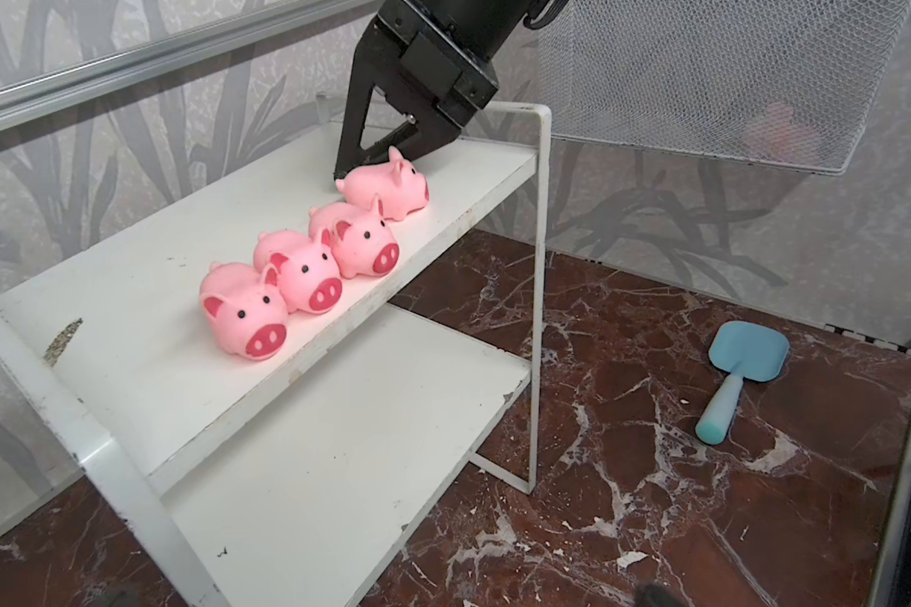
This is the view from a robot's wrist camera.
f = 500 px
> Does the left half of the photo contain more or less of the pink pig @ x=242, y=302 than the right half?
more
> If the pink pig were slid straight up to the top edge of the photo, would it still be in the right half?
no
